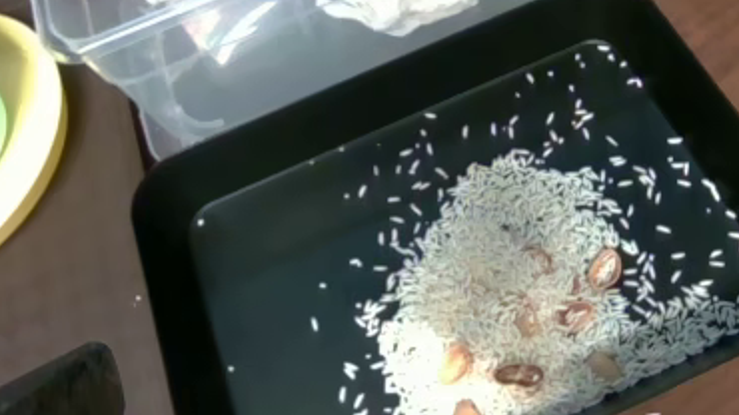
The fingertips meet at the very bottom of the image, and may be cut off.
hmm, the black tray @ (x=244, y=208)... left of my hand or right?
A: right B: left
B
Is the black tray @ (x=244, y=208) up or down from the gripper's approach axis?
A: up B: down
B
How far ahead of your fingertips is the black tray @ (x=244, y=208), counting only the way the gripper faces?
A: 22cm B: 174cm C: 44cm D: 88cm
A
